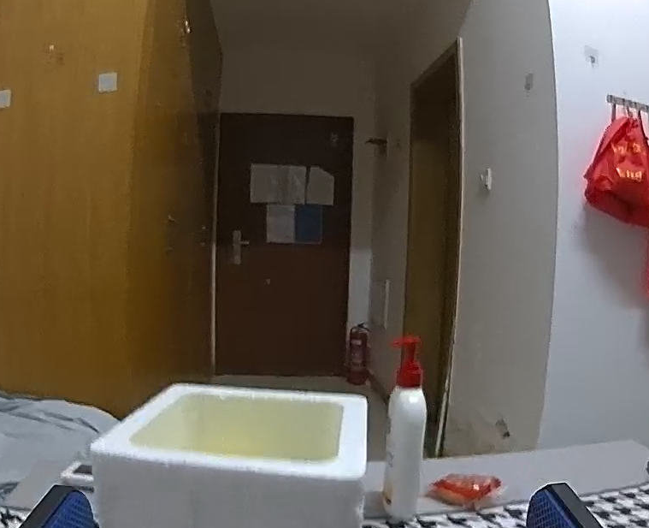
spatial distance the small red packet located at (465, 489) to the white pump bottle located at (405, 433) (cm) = 12.2
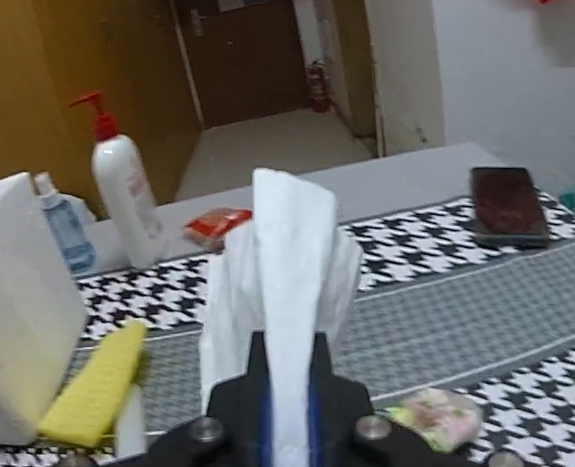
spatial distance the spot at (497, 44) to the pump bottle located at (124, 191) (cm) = 129.5
